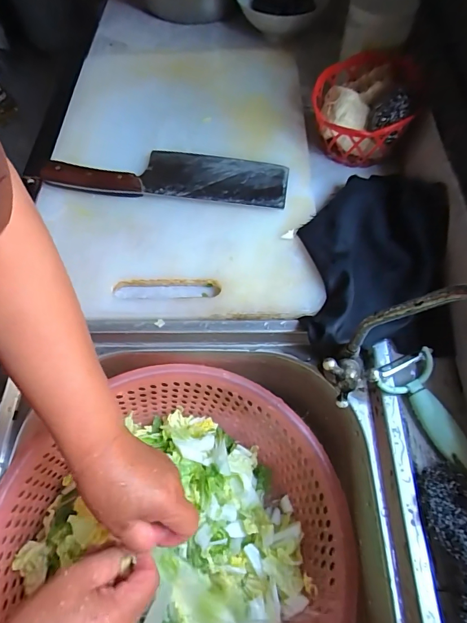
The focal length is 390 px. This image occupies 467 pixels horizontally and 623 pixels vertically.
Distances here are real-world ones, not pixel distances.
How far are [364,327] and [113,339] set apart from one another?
260 millimetres

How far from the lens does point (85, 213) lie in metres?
0.475

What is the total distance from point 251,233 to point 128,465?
0.912 feet

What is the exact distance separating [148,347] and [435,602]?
1.092 ft

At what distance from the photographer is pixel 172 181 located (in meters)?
0.483

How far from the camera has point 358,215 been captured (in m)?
0.449

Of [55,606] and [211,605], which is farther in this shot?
[211,605]

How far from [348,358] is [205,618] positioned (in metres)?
0.292

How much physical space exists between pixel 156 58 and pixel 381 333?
567 millimetres

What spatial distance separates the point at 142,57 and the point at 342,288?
530 millimetres

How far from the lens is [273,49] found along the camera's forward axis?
2.103 ft

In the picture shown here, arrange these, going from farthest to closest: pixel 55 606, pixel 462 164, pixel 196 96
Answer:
pixel 196 96 > pixel 462 164 > pixel 55 606

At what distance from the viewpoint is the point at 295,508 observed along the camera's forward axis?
454mm

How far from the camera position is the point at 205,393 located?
459 mm

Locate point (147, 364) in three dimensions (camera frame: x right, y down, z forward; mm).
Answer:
(-97, 60, 434)

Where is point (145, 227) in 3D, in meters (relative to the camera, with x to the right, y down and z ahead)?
(-0.105, -0.101, 0.463)

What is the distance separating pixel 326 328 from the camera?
36.8 cm

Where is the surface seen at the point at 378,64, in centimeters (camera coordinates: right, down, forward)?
(18.6, -31.6, 49.3)

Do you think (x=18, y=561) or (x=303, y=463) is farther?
(x=303, y=463)

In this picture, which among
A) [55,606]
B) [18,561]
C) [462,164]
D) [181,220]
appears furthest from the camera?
[181,220]

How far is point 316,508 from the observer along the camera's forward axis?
1.403ft

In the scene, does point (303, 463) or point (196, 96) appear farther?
point (196, 96)

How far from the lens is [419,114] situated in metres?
0.451
